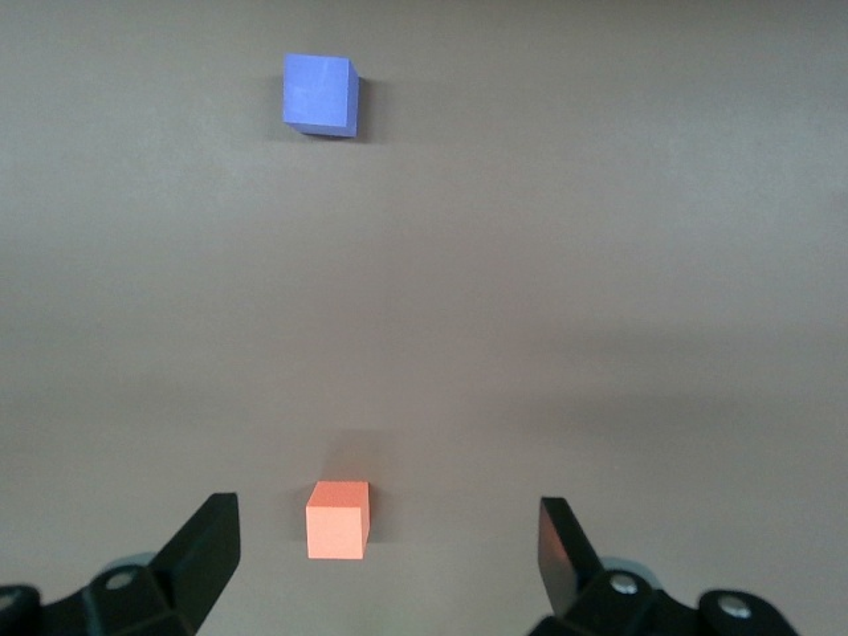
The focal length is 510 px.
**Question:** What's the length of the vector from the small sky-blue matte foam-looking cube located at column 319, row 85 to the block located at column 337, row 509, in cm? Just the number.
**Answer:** 42.9

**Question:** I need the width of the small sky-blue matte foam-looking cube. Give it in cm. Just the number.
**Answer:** 6.7

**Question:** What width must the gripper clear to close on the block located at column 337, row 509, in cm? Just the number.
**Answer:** 6.8

